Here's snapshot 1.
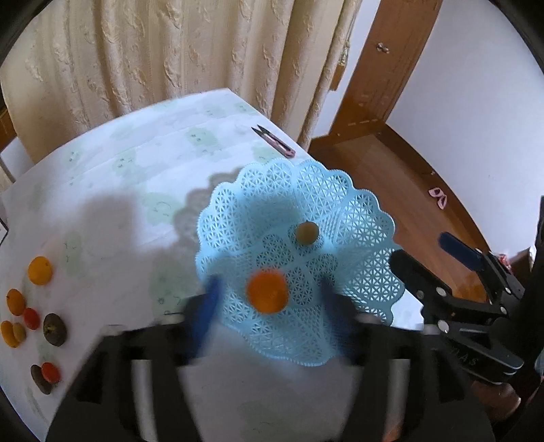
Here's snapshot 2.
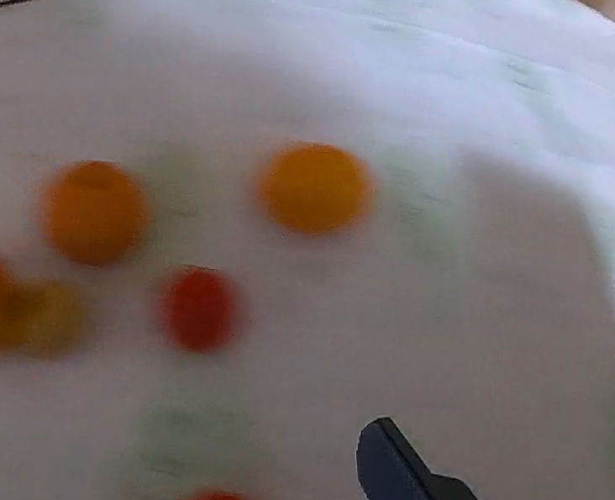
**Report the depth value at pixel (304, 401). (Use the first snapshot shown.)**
5.9 inches, roughly.

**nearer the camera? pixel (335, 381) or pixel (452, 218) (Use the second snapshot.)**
Pixel (335, 381) is nearer the lens.

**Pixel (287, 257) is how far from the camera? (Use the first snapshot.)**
I'd estimate 9.0 inches.

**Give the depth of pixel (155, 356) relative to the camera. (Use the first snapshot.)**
Somewhere near 2.1 inches.

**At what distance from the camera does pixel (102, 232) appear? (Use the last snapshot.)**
About 6.6 inches from the camera.

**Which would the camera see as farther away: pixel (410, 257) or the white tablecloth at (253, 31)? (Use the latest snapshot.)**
The white tablecloth at (253, 31) is further away.

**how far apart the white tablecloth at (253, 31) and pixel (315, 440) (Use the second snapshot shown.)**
Approximately 8.6 inches.

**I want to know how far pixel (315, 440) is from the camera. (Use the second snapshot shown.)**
6.9 inches.

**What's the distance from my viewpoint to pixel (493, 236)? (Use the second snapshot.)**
The depth is 9.7 inches.

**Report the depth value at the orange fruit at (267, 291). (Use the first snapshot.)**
6.5 inches.

